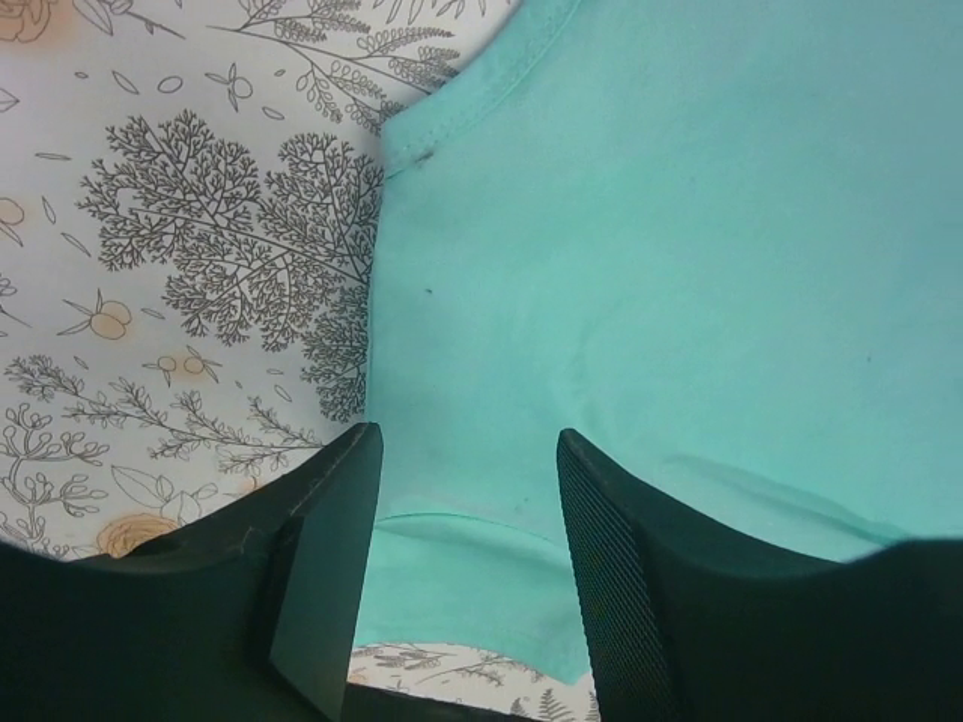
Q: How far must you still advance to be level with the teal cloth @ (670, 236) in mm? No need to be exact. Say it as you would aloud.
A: one hundred one millimetres
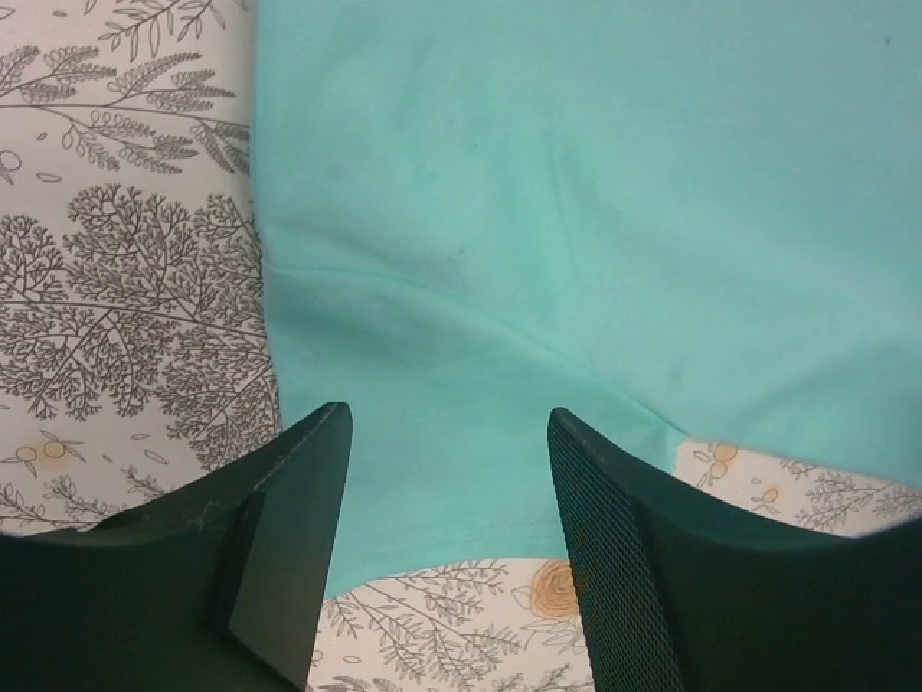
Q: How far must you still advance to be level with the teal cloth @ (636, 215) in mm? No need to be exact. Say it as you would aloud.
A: ninety-nine millimetres
